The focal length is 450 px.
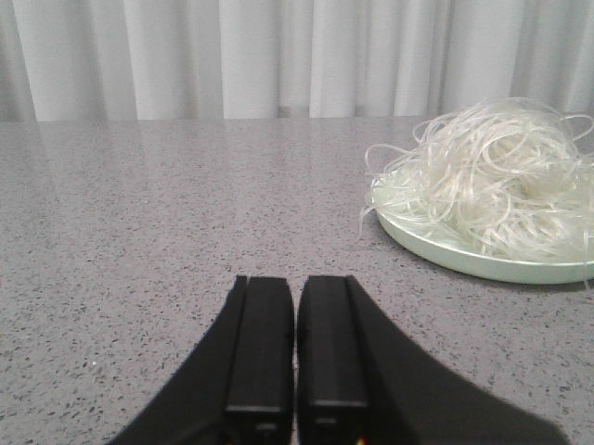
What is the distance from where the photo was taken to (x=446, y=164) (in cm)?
31.6

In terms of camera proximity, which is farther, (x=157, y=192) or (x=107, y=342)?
(x=157, y=192)

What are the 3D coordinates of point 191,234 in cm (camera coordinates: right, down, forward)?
(-8.0, 2.4, 34.4)

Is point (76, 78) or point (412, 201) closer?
point (412, 201)

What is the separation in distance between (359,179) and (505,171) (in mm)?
172

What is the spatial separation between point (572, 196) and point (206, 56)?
558mm

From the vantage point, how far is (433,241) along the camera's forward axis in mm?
296

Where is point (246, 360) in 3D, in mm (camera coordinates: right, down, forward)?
(-9, 28, 82)

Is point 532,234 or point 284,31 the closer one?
point 532,234

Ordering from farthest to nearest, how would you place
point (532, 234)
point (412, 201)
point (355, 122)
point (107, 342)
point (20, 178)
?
point (355, 122)
point (20, 178)
point (412, 201)
point (532, 234)
point (107, 342)

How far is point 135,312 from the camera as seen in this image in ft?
0.840

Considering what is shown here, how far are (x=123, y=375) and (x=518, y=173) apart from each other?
25.0 cm

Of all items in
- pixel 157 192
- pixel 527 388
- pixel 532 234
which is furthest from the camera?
pixel 157 192

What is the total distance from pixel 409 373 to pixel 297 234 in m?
0.268

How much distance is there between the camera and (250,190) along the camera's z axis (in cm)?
42.3

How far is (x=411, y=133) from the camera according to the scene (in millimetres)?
607

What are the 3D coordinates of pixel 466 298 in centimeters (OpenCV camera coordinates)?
(9.7, 5.6, 26.4)

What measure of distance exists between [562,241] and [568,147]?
0.209 ft

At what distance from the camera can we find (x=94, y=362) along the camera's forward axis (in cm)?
22.1

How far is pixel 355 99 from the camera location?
71.5cm

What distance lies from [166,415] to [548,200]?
11.13 inches

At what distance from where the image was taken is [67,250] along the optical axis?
0.323 m

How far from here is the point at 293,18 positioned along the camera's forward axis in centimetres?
66.7
